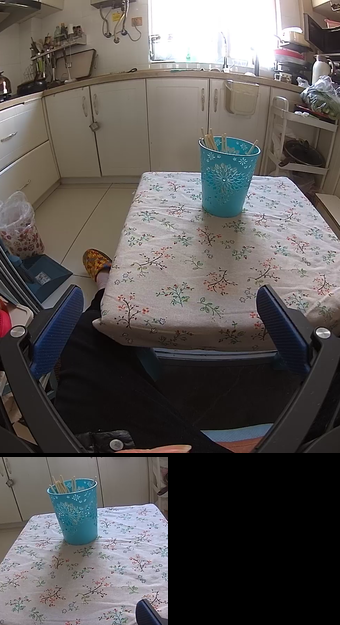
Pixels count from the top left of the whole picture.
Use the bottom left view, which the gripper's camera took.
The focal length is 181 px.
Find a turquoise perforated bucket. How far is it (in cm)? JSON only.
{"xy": [75, 510], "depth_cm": 43.6}
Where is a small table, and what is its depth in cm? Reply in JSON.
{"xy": [92, 590], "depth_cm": 35.9}
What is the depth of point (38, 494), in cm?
142.9
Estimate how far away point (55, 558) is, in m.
0.477
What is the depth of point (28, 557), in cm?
50.6
